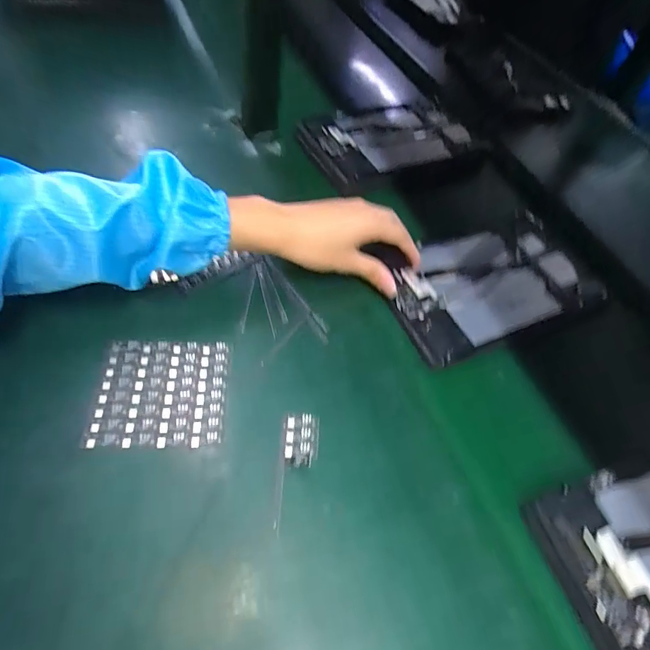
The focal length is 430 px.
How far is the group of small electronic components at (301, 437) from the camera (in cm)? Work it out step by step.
Edges: (301, 413), (301, 467)
Real span ~ 4.2 cm
Span in the image = 467 - 413 = 54 px
Depth = focal length * real span / span in the image = 430 * 4.2 / 54 = 33.4 cm
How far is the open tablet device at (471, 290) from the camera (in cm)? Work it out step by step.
Edges: (396, 317), (564, 252)
Real span ~ 19.4 cm
Span in the image = sqrt((564 - 396)**2 + (317 - 252)**2) = 180 px
Depth = focal length * real span / span in the image = 430 * 19.4 / 180 = 46.3 cm
